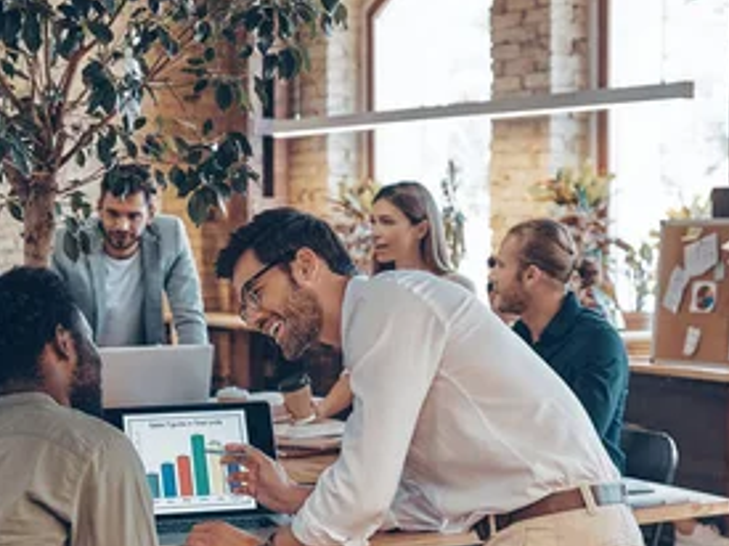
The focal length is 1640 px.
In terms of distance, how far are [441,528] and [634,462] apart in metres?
1.38

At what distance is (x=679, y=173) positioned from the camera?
848cm

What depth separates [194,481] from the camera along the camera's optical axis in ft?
11.4

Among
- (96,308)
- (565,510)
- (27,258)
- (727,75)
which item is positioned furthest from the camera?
(727,75)

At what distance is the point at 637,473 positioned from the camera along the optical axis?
4.43 m

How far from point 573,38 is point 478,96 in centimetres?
105

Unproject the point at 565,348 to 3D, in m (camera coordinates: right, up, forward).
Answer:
(0.53, -0.20, 4.37)

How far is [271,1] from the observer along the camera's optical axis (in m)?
3.98

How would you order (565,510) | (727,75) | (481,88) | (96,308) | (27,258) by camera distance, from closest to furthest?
1. (565,510)
2. (27,258)
3. (96,308)
4. (727,75)
5. (481,88)

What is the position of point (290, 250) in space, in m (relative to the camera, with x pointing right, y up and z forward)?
(-0.14, 0.04, 3.07)

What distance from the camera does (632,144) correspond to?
8.78m

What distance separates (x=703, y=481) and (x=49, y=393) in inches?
182

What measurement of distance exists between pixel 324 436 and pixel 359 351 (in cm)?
164

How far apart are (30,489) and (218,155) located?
1.58 metres

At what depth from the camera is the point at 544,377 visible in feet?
9.98

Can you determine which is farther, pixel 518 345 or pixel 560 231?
pixel 560 231

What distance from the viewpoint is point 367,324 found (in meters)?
2.92

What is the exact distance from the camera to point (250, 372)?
31.4 ft

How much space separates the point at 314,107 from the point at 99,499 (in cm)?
827

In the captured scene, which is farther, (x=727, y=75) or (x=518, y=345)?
(x=727, y=75)

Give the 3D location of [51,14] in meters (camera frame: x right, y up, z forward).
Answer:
(-0.69, 0.57, 3.59)

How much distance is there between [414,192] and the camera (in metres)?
5.22

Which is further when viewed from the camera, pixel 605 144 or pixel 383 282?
pixel 605 144
